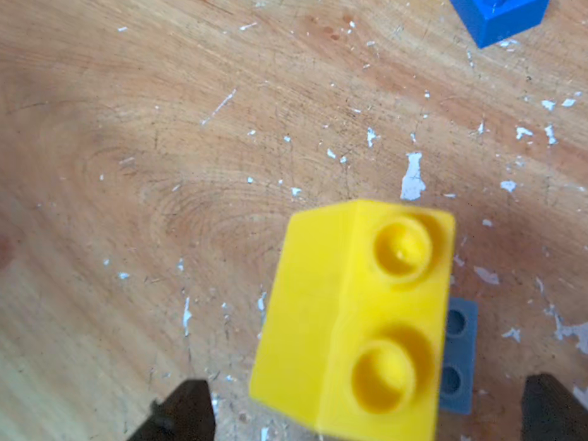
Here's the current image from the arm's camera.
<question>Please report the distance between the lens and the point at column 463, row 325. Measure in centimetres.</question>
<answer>13.6 centimetres.</answer>
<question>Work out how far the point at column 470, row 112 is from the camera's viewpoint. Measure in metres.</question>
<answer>0.167 metres.</answer>
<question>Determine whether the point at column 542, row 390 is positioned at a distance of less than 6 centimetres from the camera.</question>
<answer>No.</answer>
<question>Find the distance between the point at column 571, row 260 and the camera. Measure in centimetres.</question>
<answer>14.3 centimetres.</answer>
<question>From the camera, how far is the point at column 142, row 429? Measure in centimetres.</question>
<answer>8.9 centimetres.</answer>
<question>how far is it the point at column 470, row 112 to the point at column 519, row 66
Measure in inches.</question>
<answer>1.2 inches.</answer>
